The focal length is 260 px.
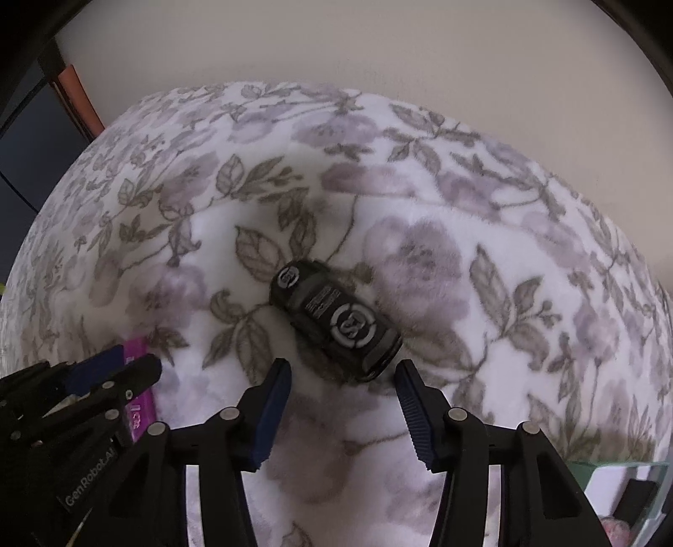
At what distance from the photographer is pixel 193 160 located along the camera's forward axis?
0.645ft

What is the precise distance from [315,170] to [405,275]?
0.105m

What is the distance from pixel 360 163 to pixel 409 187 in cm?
4.2

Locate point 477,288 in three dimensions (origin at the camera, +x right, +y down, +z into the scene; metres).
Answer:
(0.081, -0.005, 0.138)

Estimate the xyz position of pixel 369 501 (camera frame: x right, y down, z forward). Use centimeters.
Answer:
(1.4, 10.6, 10.2)

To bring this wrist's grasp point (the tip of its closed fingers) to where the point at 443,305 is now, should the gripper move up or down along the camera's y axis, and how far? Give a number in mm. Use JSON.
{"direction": "up", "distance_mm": 31}

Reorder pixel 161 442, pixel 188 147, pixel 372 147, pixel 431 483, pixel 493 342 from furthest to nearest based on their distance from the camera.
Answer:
pixel 188 147 > pixel 372 147 > pixel 493 342 > pixel 431 483 > pixel 161 442

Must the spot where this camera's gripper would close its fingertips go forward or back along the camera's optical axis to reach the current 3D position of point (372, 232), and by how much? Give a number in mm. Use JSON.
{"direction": "forward", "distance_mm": 25}

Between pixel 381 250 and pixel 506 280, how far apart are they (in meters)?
0.083

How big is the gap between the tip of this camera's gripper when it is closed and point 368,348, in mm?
28

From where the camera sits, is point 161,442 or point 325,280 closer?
point 161,442

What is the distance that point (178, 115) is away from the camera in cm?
24.6

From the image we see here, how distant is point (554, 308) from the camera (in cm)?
13.1

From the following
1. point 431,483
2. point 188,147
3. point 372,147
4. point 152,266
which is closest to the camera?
point 431,483

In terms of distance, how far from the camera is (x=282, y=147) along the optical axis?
0.625 feet

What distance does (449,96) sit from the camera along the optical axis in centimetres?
19.1

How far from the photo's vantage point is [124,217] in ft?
0.586

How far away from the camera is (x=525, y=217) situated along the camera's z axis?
0.157 m

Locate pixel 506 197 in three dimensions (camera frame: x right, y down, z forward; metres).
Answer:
(0.130, -0.078, 0.164)

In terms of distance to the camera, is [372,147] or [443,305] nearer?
[443,305]

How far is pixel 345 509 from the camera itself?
0.331 feet

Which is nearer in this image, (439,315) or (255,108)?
(439,315)

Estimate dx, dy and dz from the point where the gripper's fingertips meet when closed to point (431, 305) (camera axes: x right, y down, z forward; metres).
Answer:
(0.049, -0.032, 0.008)

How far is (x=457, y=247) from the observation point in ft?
0.484

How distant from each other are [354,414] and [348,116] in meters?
0.245

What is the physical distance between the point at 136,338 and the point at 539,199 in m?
0.329

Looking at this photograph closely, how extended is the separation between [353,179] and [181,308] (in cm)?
14.7
